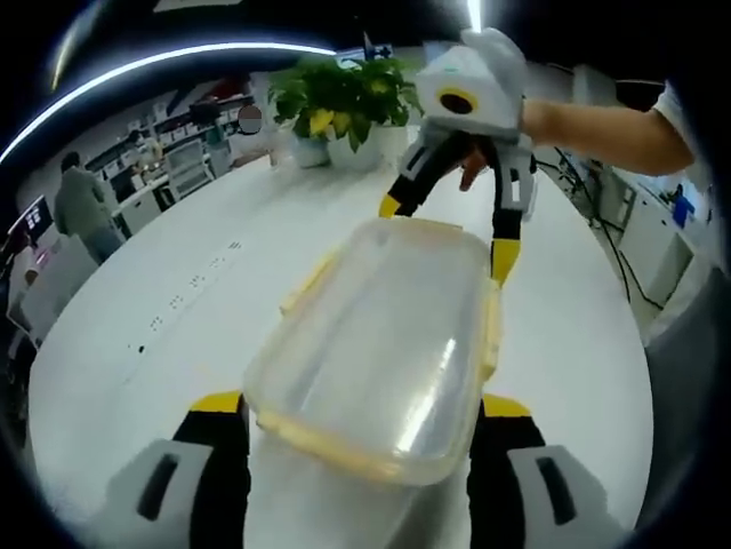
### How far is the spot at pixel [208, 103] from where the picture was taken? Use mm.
2442 mm

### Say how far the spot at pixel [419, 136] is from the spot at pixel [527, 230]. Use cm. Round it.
25 cm

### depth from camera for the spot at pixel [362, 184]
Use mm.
474 mm

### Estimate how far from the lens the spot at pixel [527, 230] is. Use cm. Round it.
31 cm

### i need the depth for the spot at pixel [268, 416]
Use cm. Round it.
8 cm

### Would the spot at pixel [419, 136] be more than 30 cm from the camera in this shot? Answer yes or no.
no

